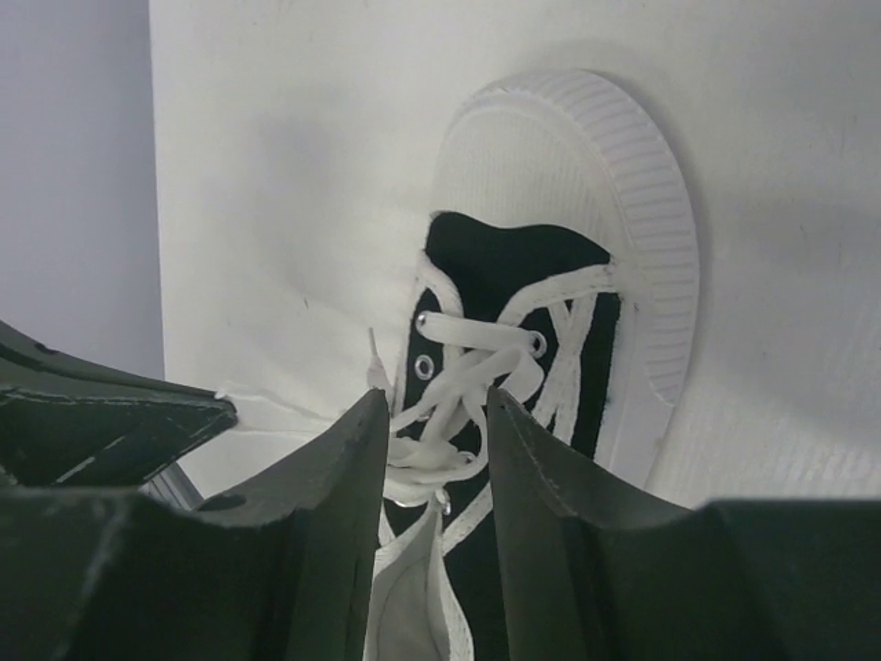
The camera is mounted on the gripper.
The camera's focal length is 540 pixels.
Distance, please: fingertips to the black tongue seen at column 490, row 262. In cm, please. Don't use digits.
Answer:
Five centimetres
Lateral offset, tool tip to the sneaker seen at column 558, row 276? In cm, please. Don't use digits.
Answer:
Three centimetres right
